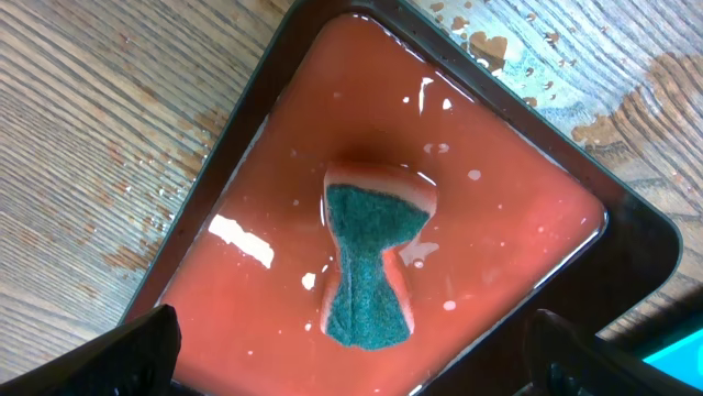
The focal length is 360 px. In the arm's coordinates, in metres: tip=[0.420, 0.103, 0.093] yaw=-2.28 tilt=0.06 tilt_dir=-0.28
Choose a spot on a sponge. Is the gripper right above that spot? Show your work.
Sponge: pixel (379, 198)
Spot straight below the gripper: (354, 216)
Error right in the picture ≈ 0.011 m
Error up in the picture ≈ 0.009 m
Picture right, in the arm's axes = (cos(yaw), sin(yaw)) = (cos(-2.28), sin(-2.28)) = (-0.651, -0.759)
Picture up, in the arm's axes = (-sin(yaw), cos(yaw)) = (0.759, -0.651)
Move = error right × picture right + error up × picture up = 0.011 × (-0.651, -0.759) + 0.009 × (0.759, -0.651) = (0.000, -0.014) m
New position = tip + move = (0.420, 0.103) + (0.000, -0.014) = (0.420, 0.089) m
Distance to move = √(0.000² + (-0.014)²) = 0.014 m
Lined up (within 0.02 m)? 0.014 < 0.02, so yes
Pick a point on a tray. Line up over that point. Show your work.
Tray: pixel (618, 270)
Spot straight below the gripper: (354, 216)
Error right in the picture ≈ 0.125 m
Error up in the picture ≈ -0.026 m
Picture right, in the arm's axes = (cos(yaw), sin(yaw)) = (cos(-2.28), sin(-2.28)) = (-0.651, -0.759)
Picture up, in the arm's axes = (-sin(yaw), cos(yaw)) = (0.759, -0.651)
Move = error right × picture right + error up × picture up = 0.125 × (-0.651, -0.759) + (-0.026) × (0.759, -0.651) = (-0.101, -0.078) m
New position = tip + move = (0.420, 0.103) + (-0.101, -0.078) = (0.319, 0.025) m
Distance to move = √((-0.101)² + (-0.078)²) = 0.128 m
Already lined up (within 0.02 m)? 0.128 ≥ 0.02, so no
